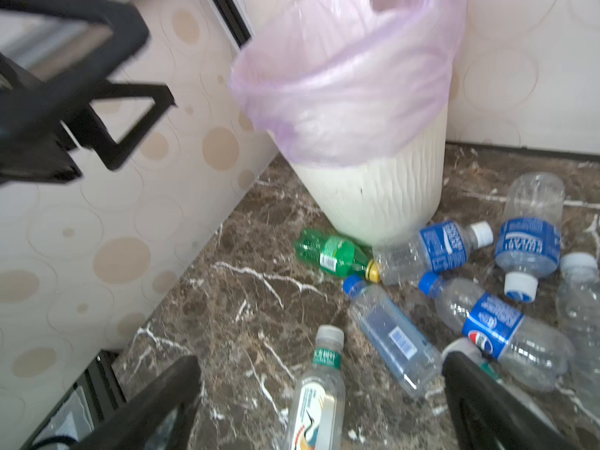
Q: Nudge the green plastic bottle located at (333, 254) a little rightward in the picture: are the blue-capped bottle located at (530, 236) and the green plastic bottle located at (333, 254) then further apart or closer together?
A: closer together
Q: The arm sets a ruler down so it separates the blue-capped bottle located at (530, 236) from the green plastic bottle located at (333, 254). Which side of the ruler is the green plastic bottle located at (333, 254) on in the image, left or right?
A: left
